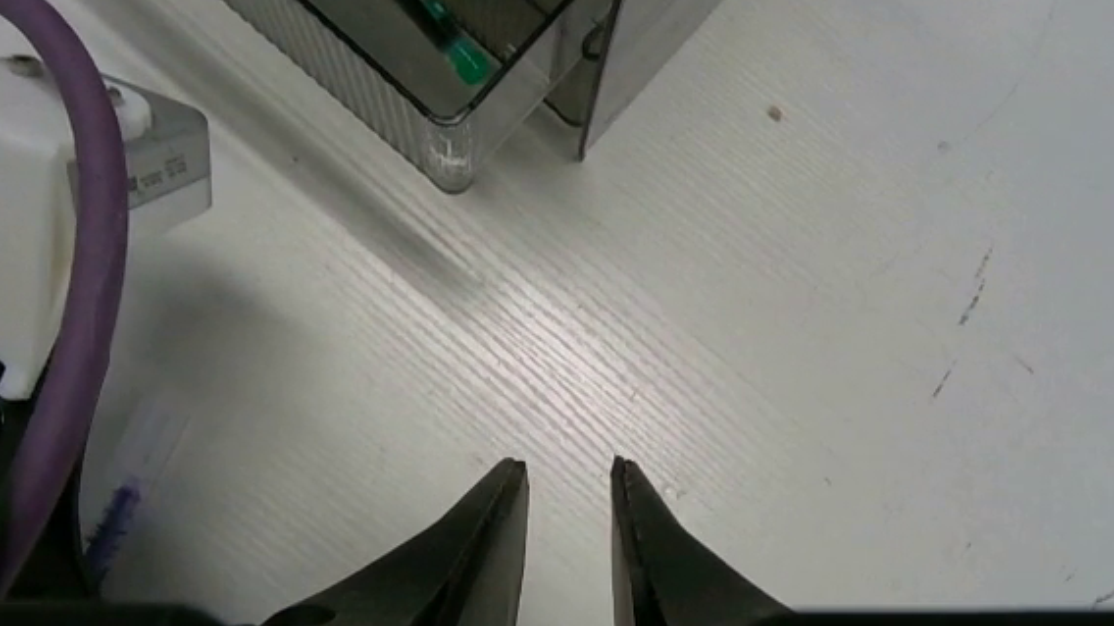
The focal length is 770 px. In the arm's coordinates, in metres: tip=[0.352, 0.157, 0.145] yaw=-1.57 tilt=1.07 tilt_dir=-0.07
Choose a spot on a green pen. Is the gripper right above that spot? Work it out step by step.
Green pen: pixel (444, 34)
Where the gripper would land: (533, 502)
Gap right in the picture ≈ -0.039 m
Gap up in the picture ≈ 0.178 m
Picture right, in the arm's axes = (cos(yaw), sin(yaw)) = (cos(-1.57), sin(-1.57)) = (0.001, -1.000)
Picture up, in the arm's axes = (-sin(yaw), cos(yaw)) = (1.000, 0.001)
Move = gap right * picture right + gap up * picture up = -0.039 * (0.001, -1.000) + 0.178 * (1.000, 0.001) = (0.178, 0.039) m
Goal = tip + move = (0.352, 0.157) + (0.178, 0.039) = (0.530, 0.196) m
Distance to move = sqrt(0.178^2 + 0.039^2) = 0.182 m
Lined up (within 0.02 m)? 0.182 >= 0.02, so no
